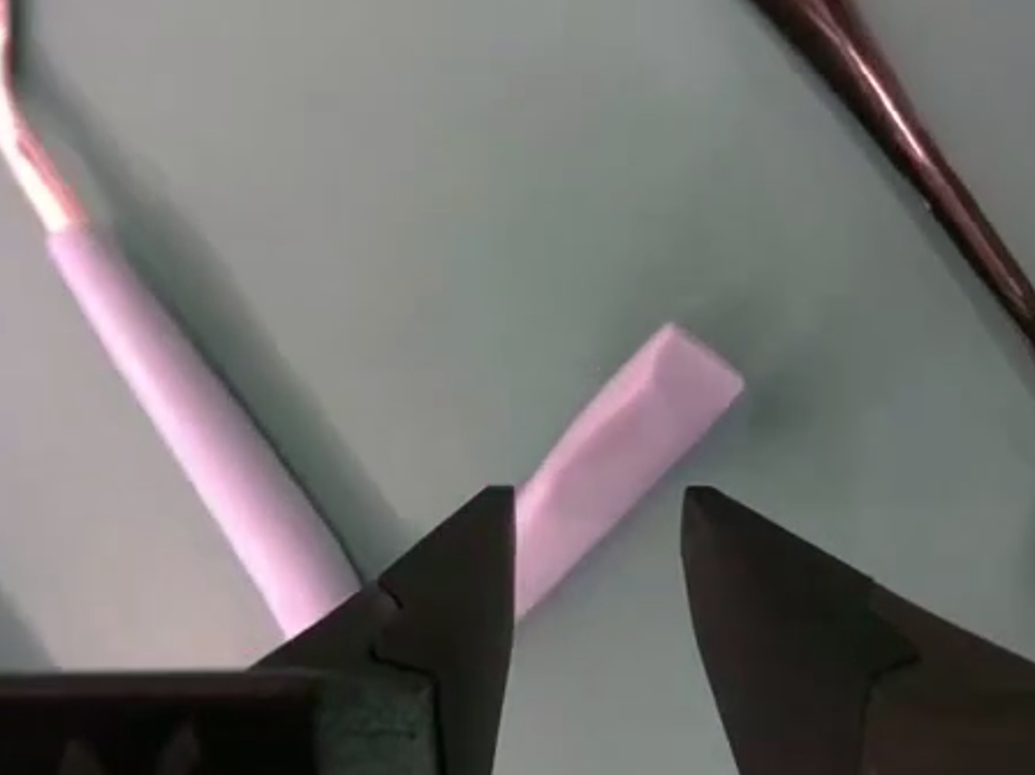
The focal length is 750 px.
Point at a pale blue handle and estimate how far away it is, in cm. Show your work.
Pixel: (207, 440)
Edges: (165, 441), (231, 399)
Span in the image = sqrt((231 - 165)^2 + (441 - 399)^2) = 78 px
Physical span: about 1.3 cm
Depth = focal length * physical span / span in the image = 750 * 1.3 / 78 = 12.5 cm
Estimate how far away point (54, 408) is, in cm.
13.5
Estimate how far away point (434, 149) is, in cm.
11.0
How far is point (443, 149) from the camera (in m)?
0.110
